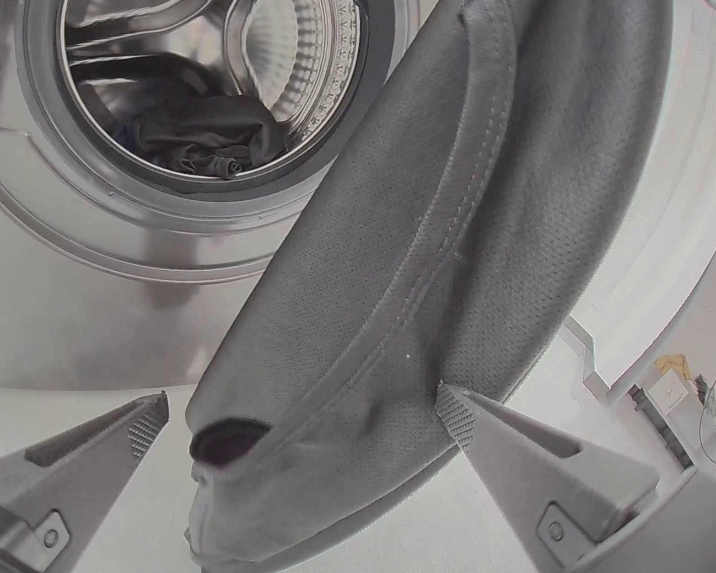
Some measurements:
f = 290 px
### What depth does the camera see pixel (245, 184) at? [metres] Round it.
The camera is separated from pixel (245, 184) by 0.28 m.

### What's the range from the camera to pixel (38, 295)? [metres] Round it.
Relative to the camera, pixel (38, 295) sits at a depth of 0.16 m.

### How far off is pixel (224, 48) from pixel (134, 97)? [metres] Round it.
The 3D distance between pixel (134, 97) and pixel (224, 48) comes to 0.16 m.

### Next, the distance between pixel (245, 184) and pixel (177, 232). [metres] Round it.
Pixel (177, 232) lies at a distance from pixel (245, 184) of about 0.10 m.

